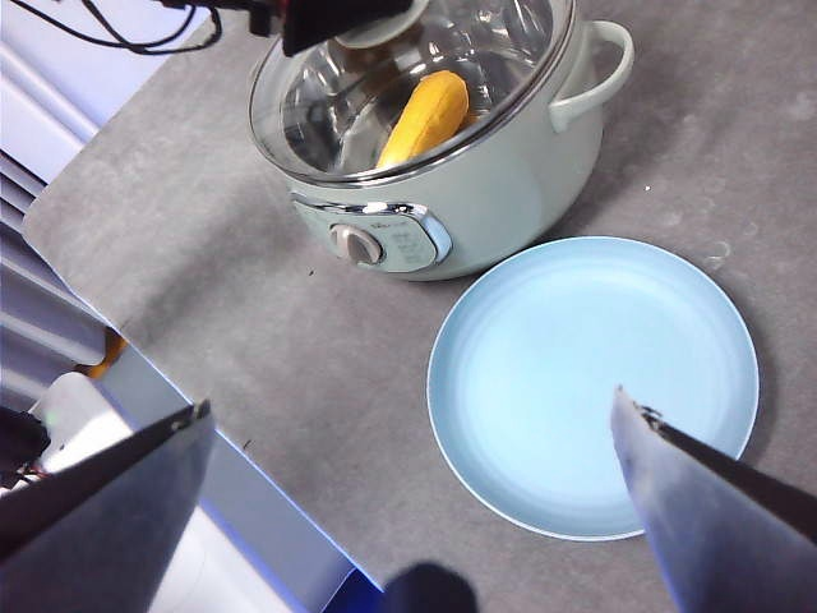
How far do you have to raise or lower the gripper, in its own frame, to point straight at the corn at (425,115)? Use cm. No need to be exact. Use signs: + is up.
5
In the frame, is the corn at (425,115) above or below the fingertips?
above
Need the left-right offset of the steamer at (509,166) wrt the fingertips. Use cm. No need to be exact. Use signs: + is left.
-6
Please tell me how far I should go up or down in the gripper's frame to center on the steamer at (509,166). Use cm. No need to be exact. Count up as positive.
2
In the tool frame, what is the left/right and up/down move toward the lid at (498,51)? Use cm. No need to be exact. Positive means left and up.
[-7, 9]
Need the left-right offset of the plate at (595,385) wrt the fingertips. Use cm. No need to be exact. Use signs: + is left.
-12
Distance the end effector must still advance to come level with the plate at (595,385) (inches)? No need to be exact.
8
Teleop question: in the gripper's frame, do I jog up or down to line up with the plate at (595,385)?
down
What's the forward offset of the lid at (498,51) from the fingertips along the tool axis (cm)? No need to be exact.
40
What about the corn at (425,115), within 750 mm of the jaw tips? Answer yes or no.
yes
